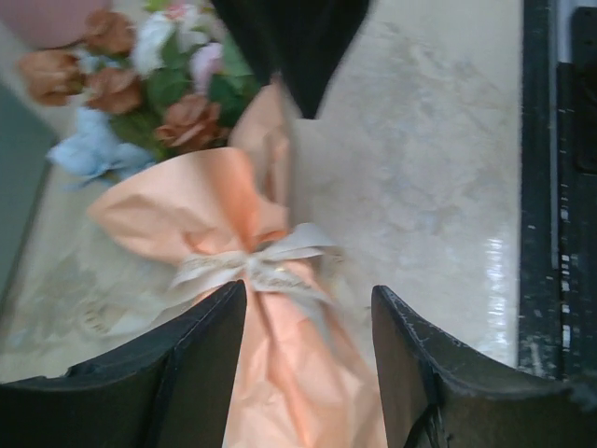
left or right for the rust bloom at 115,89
Left.
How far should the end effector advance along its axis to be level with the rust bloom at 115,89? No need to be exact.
9 inches.
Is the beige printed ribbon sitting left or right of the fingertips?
Left.
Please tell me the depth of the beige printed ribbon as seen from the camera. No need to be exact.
15 inches.
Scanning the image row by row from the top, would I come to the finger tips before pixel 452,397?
Yes.
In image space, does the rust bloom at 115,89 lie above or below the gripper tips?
Above.
